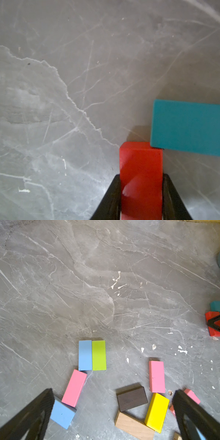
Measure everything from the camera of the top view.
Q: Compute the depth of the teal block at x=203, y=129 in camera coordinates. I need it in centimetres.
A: 6.2 centimetres
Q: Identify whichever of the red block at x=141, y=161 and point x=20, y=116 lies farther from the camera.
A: point x=20, y=116
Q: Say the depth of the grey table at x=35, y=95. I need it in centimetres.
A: 12.5 centimetres
